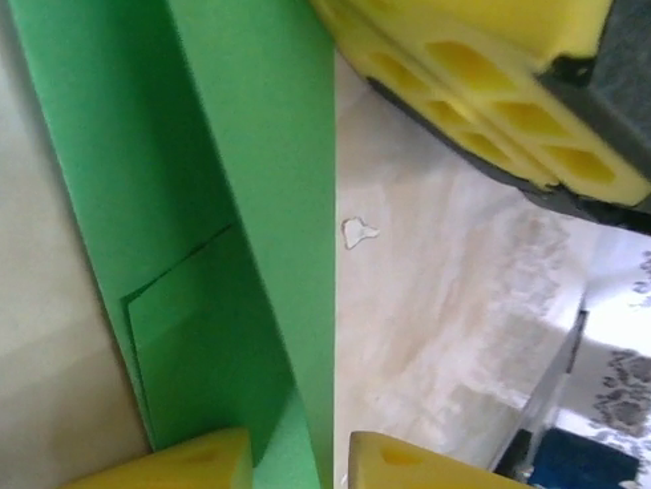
Distance, the surface at column 635, row 172 to the surface at column 53, row 408, in meters? Round it.
Answer:
About 0.08m.
Which one is farther, camera-wise: the surface at column 635, row 172 or the surface at column 435, row 293?
Answer:
The surface at column 435, row 293.
What's the camera's distance to the surface at column 53, row 408, in meters? Round it.
Answer:
About 0.06m.
Camera-to-surface at column 579, row 245 range, in meters? Round it.
Answer:
About 0.40m.
What distance is there between the surface at column 435, row 293 and the surface at column 579, row 245, in meters? Round it.
Answer:
About 0.28m.
Could you estimate how far the surface at column 140, row 323 is from the camera, in meters? Round it.
Answer:
About 0.07m.
distance from the surface at column 101, row 408 to the surface at column 201, row 161, in meters? Round it.
Answer:
About 0.04m.
